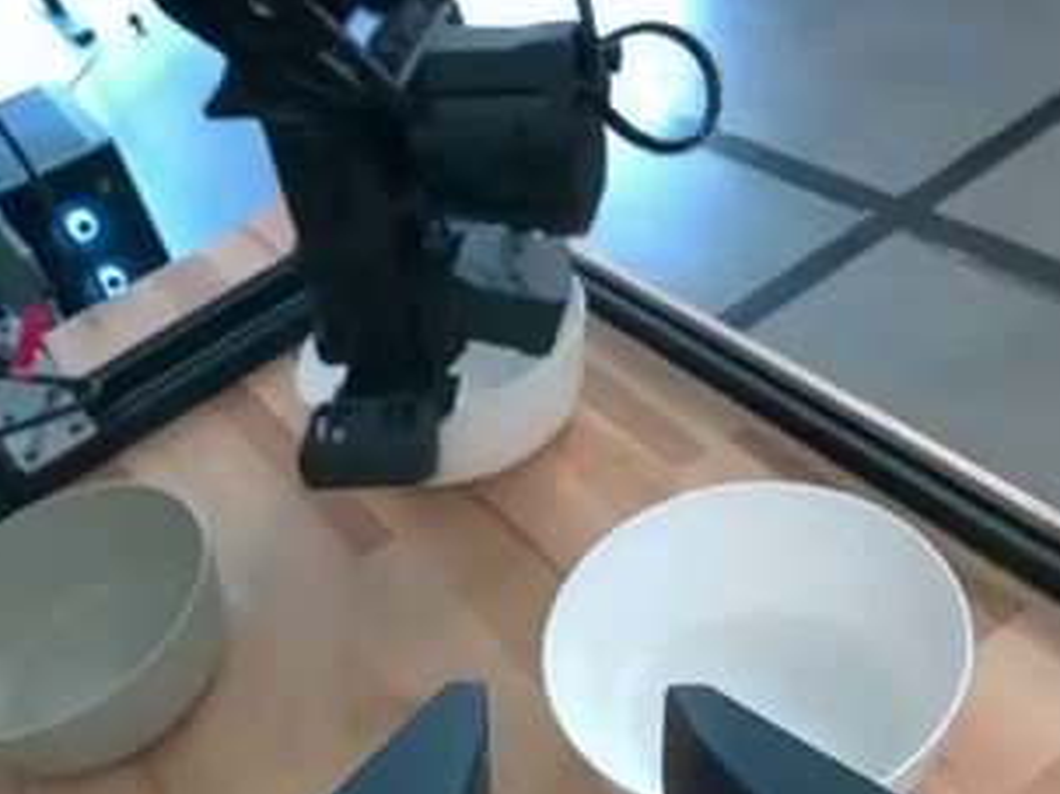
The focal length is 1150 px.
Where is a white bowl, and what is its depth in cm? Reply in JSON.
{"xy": [767, 592], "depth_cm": 49.6}
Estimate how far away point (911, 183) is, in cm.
224.3
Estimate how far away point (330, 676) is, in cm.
55.4
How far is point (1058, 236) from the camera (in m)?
2.025
